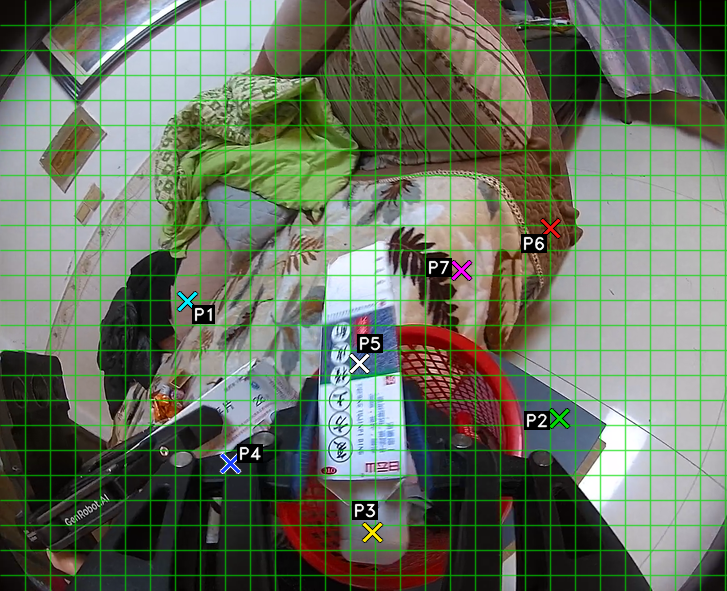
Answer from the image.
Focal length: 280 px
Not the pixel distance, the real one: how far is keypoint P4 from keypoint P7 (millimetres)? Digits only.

287

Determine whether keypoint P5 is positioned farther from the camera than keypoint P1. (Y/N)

N

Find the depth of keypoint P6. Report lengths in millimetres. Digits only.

337

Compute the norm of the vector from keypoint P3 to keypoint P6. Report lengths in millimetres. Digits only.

437

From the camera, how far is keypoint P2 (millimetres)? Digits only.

242

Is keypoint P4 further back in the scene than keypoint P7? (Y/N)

N

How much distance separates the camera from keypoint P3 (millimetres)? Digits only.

99

